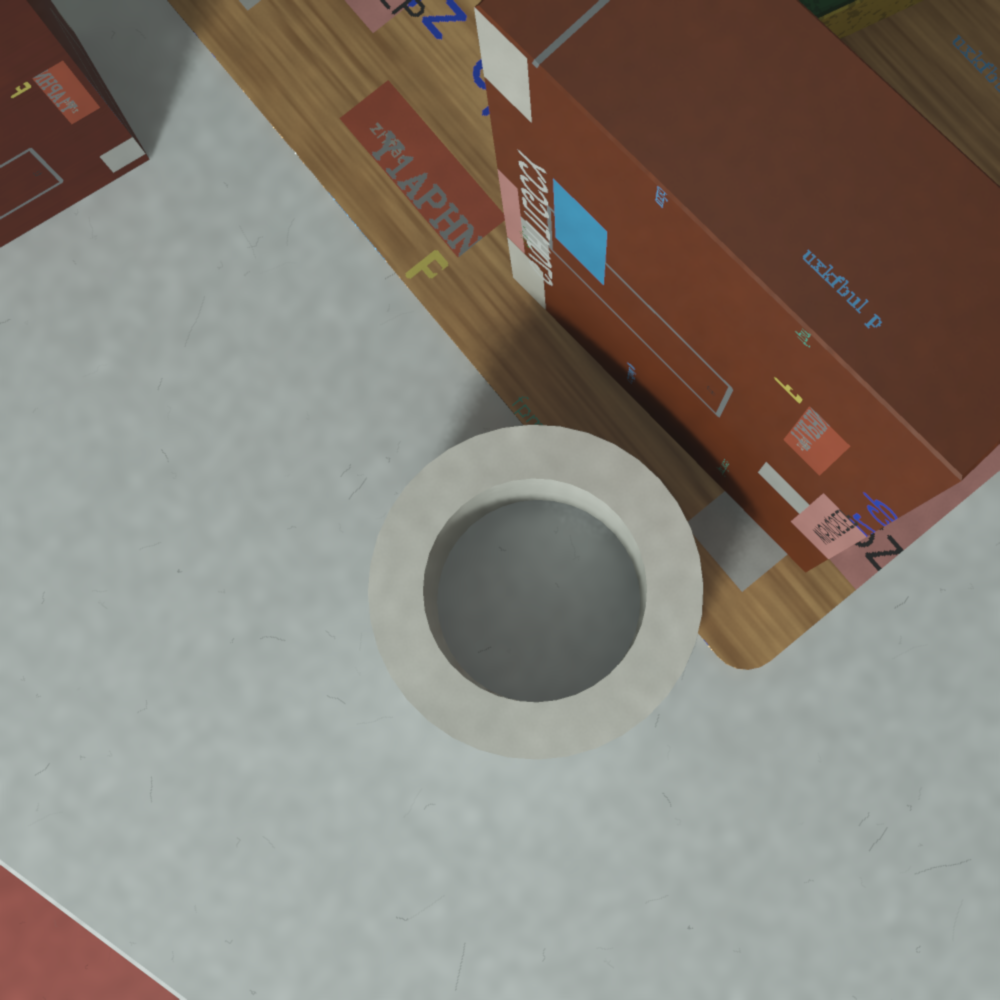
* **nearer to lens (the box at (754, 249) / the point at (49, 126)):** box at (754, 249)
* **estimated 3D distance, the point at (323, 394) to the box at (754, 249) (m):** 0.250
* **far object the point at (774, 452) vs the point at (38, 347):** point at (38, 347)
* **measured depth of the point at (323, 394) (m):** 0.522
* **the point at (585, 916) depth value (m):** 0.487
